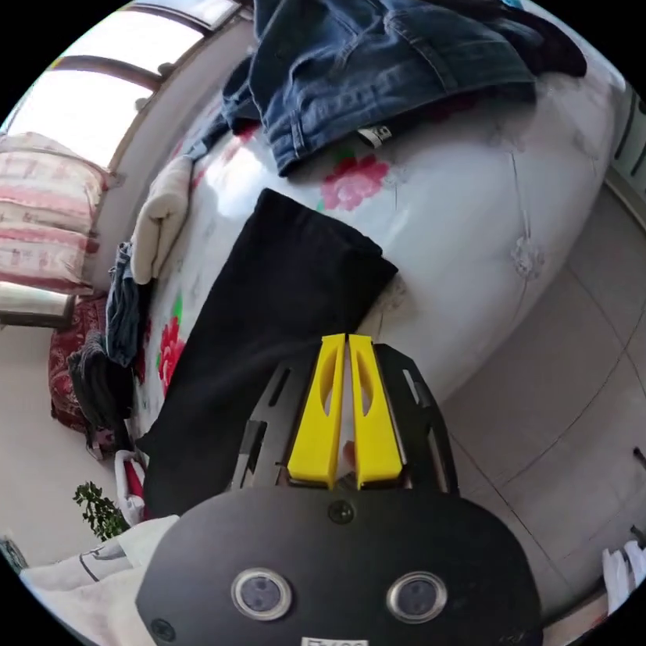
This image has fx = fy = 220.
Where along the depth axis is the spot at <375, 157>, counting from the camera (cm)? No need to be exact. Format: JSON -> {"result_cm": 20}
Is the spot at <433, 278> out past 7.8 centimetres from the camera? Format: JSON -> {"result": true}
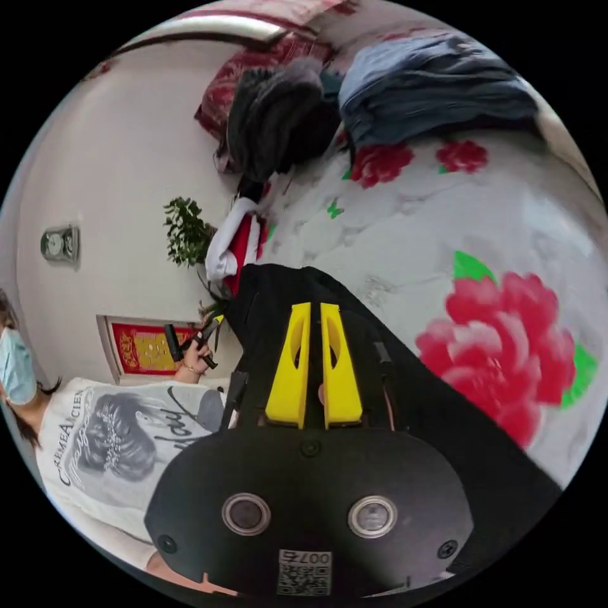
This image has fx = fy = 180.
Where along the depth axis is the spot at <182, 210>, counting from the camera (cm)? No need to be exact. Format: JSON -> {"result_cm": 70}
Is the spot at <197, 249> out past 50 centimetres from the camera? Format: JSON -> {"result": true}
